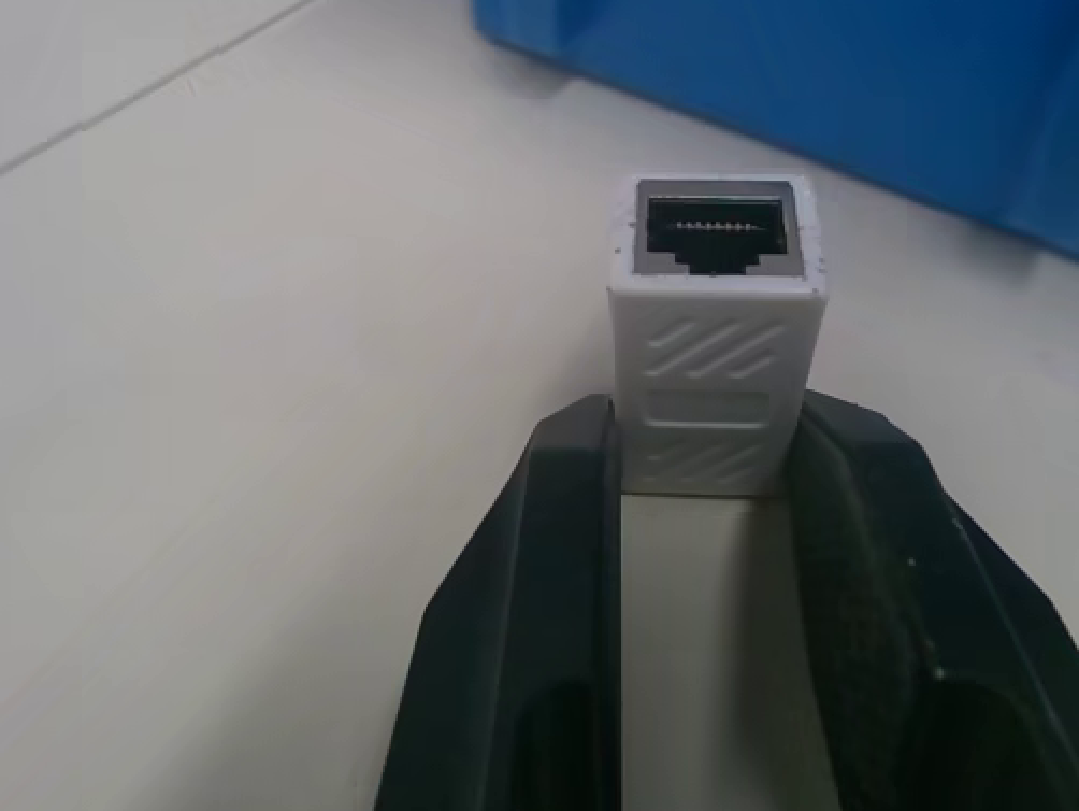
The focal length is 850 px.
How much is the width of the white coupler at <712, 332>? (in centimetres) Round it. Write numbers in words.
two centimetres

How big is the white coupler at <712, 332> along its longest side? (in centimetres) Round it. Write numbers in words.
four centimetres

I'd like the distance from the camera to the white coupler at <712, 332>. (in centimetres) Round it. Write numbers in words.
eight centimetres

